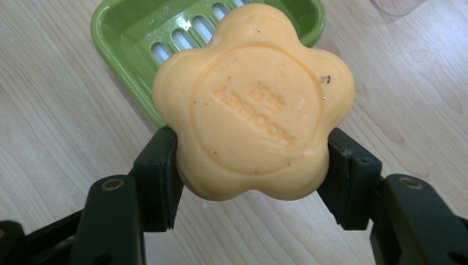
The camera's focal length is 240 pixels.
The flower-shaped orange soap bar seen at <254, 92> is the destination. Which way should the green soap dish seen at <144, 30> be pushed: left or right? right
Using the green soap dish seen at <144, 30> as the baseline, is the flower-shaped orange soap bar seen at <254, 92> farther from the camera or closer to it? closer
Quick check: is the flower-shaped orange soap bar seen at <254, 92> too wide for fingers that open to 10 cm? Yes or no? no
